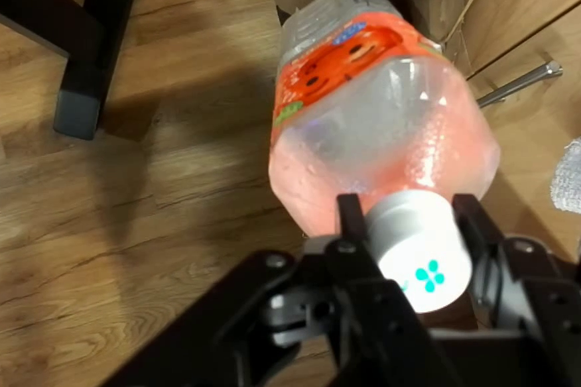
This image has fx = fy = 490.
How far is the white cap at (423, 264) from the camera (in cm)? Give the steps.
True size: about 3.9 cm
Edge pixels: (397, 192), (440, 308)
Apparent size = sqrt((440 - 397)^2 + (308 - 192)^2) = 124 px
Depth = focal length * true size / apparent size = 490 * 3.9 / 124 = 15.4 cm
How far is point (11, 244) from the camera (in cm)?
100.1
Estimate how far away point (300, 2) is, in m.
0.600
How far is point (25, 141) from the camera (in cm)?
100.2
